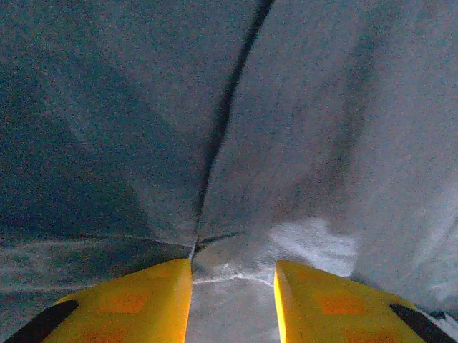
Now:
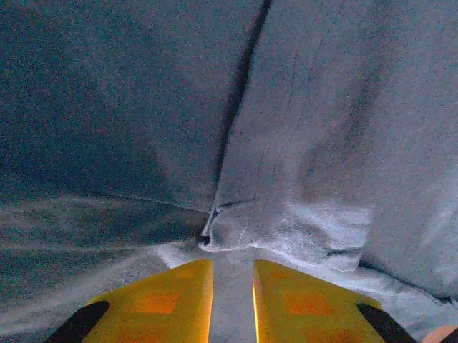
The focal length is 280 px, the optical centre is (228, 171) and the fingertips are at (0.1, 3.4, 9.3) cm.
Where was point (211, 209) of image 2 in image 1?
[193, 243]
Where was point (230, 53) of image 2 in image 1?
[210, 97]
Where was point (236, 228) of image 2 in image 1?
[219, 261]
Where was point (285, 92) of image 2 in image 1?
[268, 129]
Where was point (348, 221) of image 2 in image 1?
[333, 252]
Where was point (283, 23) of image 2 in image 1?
[263, 66]
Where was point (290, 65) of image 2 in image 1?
[273, 104]
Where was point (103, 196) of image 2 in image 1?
[80, 237]
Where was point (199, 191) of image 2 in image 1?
[180, 227]
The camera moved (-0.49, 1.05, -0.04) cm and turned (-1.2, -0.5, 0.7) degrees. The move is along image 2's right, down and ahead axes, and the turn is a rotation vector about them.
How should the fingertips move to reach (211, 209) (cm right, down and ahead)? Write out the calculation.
In image 1: (193, 243)
Lens distortion: small
Corrected for the turn = (193, 243) rotated by (1.2, 0.5, -0.7) degrees = (196, 237)
Shift in y = 237 - 209 = 28 px
Pixels from centre = 237 - 171 = 66 px
Depth = (focal length * move down - pixels from centre * move ahead) / shift = (280 * 1.05 - 66 * (-0.04)) / 28 = (294 - (-2.64)) / 28 = 296.64 / 28 = 10.6 cm
Right of the camera = (x - centre x) * depth / focal length = (211 - 228) * 10.6 / 280 = -0.6 cm
Down from the camera = (y - centre y) * depth / focal length = (209 - 171) * 10.6 / 280 = 1.4 cm
Offset = (right, down, depth) - fingertips = (-0.6, 1.4, 10.6) - (0.1, 3.4, 9.3) = (-0.7, -2.0, 1.3) cm
Between the fingers? no
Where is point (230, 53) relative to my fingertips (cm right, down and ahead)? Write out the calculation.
In image 1: (210, 97)
Lens distortion: small
Corrected for the turn = (210, 97) rotated by (1.2, 0.5, -0.7) degrees = (211, 91)
Shift in y = 91 - 53 = 38 px
Pixels from centre = 91 - 171 = -80 px
Depth = (focal length * move down - pixels from centre * move ahead) / shift = (280 * 1.05 - (-80) * (-0.04)) / 38 = (294 - 3.2) / 38 = 290.8 / 38 = 7.7 cm
Right of the camera = (x - centre x) * depth / focal length = (230 - 228) * 7.7 / 280 = 0.1 cm
Down from the camera = (y - centre y) * depth / focal length = (53 - 171) * 7.7 / 280 = -3.2 cm
Offset = (right, down, depth) - fingertips = (0.1, -3.2, 7.7) - (0.1, 3.4, 9.3) = (0.0, -6.6, -1.6) cm
Between the fingers? no
